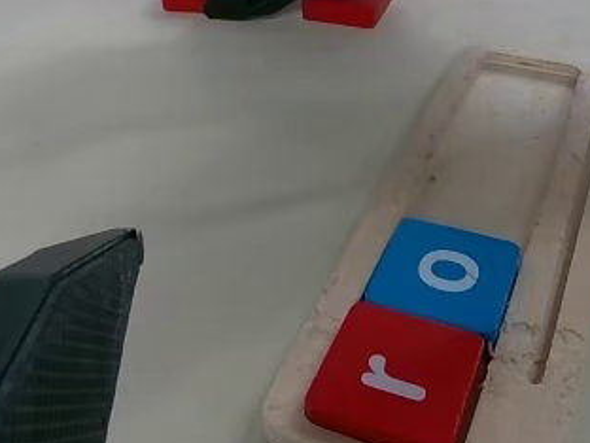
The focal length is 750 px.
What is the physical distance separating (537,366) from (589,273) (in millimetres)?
34

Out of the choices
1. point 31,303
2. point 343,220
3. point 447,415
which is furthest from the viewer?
point 343,220

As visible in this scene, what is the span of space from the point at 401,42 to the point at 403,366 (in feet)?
0.526

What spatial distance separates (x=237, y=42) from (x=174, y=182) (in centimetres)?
8.7

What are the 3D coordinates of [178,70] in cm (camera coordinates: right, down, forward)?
(-4.3, -5.6, 27.7)

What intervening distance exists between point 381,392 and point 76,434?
0.297 ft

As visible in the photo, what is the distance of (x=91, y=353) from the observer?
82 millimetres

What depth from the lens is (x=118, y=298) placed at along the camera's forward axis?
0.094 m

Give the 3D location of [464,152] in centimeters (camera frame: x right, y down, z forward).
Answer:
(5.2, -2.1, 22.6)

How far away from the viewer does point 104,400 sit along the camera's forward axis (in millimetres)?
86

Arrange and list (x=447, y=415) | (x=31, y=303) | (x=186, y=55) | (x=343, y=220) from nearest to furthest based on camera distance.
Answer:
(x=31, y=303) < (x=447, y=415) < (x=343, y=220) < (x=186, y=55)

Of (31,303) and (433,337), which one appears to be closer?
(31,303)

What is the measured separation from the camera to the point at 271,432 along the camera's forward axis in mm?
157

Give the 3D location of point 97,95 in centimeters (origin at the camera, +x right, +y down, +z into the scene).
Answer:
(-7.0, -4.5, 26.7)

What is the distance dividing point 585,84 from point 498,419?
14.1 cm

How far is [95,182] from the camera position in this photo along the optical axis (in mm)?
229

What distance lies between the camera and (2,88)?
0.274 metres

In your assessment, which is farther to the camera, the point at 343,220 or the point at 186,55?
the point at 186,55

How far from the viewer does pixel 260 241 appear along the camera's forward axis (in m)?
0.207

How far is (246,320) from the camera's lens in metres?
0.186

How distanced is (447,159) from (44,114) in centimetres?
13.8

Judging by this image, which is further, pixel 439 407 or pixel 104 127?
pixel 104 127

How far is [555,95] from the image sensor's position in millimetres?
248
